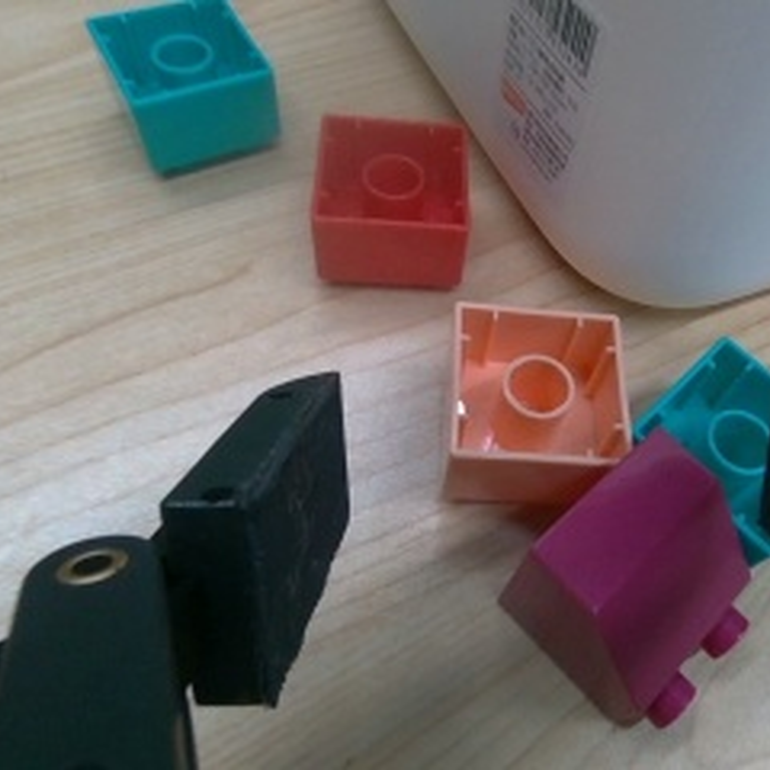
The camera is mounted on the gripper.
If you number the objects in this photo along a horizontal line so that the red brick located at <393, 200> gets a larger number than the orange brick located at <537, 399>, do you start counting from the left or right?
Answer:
Right.
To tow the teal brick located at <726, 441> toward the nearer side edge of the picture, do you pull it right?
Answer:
Yes.
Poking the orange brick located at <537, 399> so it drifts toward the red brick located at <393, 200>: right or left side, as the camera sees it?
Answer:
Right.
